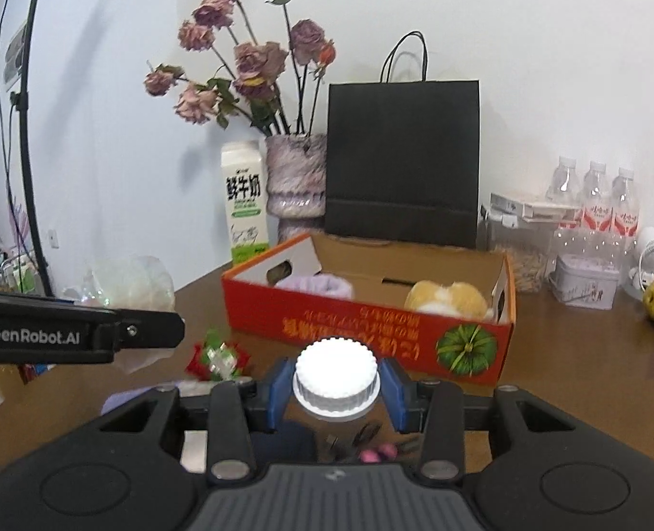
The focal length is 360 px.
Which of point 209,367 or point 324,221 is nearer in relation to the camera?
point 209,367

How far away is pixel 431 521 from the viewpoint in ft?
0.135

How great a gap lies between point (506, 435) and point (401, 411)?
3.7cm

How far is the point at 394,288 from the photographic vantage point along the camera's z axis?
536mm

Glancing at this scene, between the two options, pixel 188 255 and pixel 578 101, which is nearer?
pixel 578 101

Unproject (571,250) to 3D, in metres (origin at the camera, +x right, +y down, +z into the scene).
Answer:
(0.412, -0.030, 0.500)

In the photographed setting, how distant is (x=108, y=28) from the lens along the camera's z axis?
795 millimetres

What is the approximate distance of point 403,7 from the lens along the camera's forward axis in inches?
20.82

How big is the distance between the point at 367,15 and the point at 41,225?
160.3cm

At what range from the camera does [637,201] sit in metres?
0.439

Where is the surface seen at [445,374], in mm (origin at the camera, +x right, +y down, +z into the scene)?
(116, 105, 322)

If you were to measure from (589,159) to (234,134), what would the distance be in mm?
730

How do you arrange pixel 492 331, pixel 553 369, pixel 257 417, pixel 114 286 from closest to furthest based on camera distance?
pixel 257 417, pixel 114 286, pixel 492 331, pixel 553 369

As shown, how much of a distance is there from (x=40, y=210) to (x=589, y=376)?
190.9 centimetres

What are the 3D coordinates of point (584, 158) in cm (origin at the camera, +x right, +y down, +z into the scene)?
(45.3, -19.7, 49.0)

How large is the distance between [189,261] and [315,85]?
1.844 ft

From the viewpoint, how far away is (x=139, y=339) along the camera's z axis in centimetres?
12.2

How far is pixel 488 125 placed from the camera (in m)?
0.548

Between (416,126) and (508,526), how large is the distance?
536mm

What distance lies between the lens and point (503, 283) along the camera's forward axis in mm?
419

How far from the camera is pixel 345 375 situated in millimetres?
138

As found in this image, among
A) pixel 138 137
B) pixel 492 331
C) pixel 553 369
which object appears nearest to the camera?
pixel 492 331
